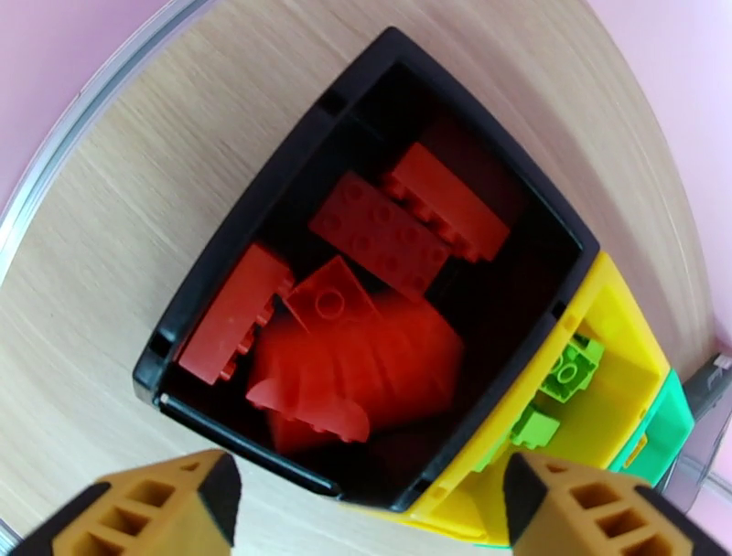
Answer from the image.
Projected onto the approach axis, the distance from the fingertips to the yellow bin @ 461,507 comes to 2.7 inches.
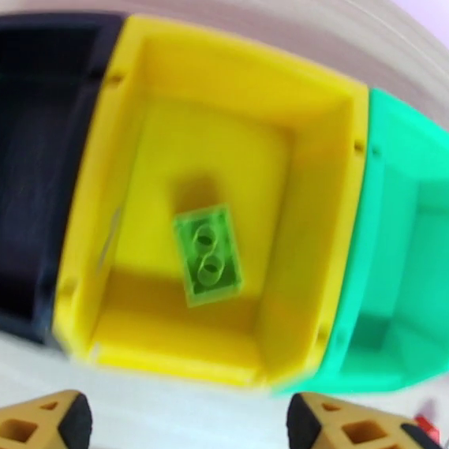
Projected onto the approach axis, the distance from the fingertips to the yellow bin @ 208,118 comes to 6.2 inches.
